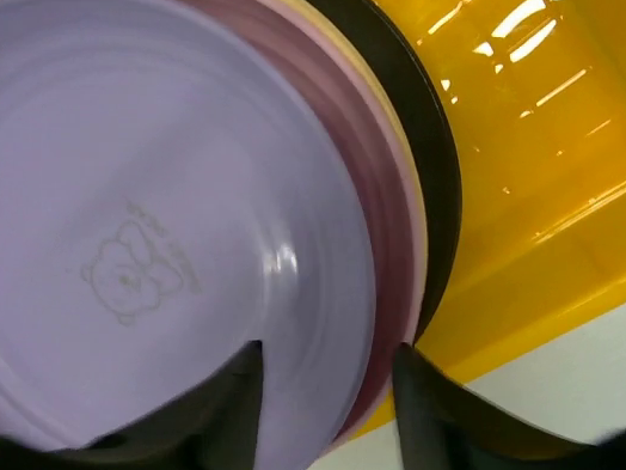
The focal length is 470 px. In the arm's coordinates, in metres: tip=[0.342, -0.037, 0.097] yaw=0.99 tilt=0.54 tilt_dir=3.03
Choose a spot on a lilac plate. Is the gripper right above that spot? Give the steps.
Lilac plate: pixel (149, 217)
Going straight down, the gripper lands at: (331, 345)
Error right in the image ≈ -0.062 m
Error up in the image ≈ 0.038 m
Image right, in the arm's axes = (cos(yaw), sin(yaw)) = (cos(0.99), sin(0.99)) = (0.549, 0.836)
Image up, in the arm's axes = (-sin(yaw), cos(yaw)) = (-0.836, 0.549)
Move = error right * image right + error up * image up = -0.062 * (0.549, 0.836) + 0.038 * (-0.836, 0.549) = (-0.066, -0.031) m
New position = tip + move = (0.342, -0.037) + (-0.066, -0.031) = (0.276, -0.068) m
Length of the move = sqrt((-0.066)^2 + (-0.031)^2) = 0.073 m
Lined up (within 0.02 m)? 0.073 >= 0.02, so no
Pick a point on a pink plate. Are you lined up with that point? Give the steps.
Pink plate: pixel (386, 264)
Going straight down, the gripper lands at: (331, 345)
Error right in the image ≈ 0.014 m
Error up in the image ≈ 0.022 m
Image right, in the arm's axes = (cos(yaw), sin(yaw)) = (cos(0.99), sin(0.99)) = (0.549, 0.836)
Image up, in the arm's axes = (-sin(yaw), cos(yaw)) = (-0.836, 0.549)
Move = error right * image right + error up * image up = 0.014 * (0.549, 0.836) + 0.022 * (-0.836, 0.549) = (-0.011, 0.024) m
New position = tip + move = (0.342, -0.037) + (-0.011, 0.024) = (0.331, -0.013) m
Length of the move = sqrt((-0.011)^2 + 0.024^2) = 0.026 m
Lined up (within 0.02 m)? 0.026 >= 0.02, so no
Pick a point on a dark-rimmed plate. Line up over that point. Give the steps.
Dark-rimmed plate: pixel (434, 134)
Going straight down, the gripper lands at: (331, 345)
Error right in the image ≈ 0.024 m
Error up in the image ≈ 0.060 m
Image right, in the arm's axes = (cos(yaw), sin(yaw)) = (cos(0.99), sin(0.99)) = (0.549, 0.836)
Image up, in the arm's axes = (-sin(yaw), cos(yaw)) = (-0.836, 0.549)
Move = error right * image right + error up * image up = 0.024 * (0.549, 0.836) + 0.060 * (-0.836, 0.549) = (-0.037, 0.053) m
New position = tip + move = (0.342, -0.037) + (-0.037, 0.053) = (0.305, 0.016) m
Length of the move = sqrt((-0.037)^2 + 0.053^2) = 0.065 m
Already lined up (within 0.02 m)? 0.065 >= 0.02, so no
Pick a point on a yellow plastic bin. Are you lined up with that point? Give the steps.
Yellow plastic bin: pixel (568, 145)
Going straight down, the gripper lands at: (331, 345)
Error right in the image ≈ 0.081 m
Error up in the image ≈ 0.053 m
Image right, in the arm's axes = (cos(yaw), sin(yaw)) = (cos(0.99), sin(0.99)) = (0.549, 0.836)
Image up, in the arm's axes = (-sin(yaw), cos(yaw)) = (-0.836, 0.549)
Move = error right * image right + error up * image up = 0.081 * (0.549, 0.836) + 0.053 * (-0.836, 0.549) = (0.000, 0.097) m
New position = tip + move = (0.342, -0.037) + (0.000, 0.097) = (0.342, 0.060) m
Length of the move = sqrt(0.000^2 + 0.097^2) = 0.097 m
Lined up (within 0.02 m)? 0.097 >= 0.02, so no
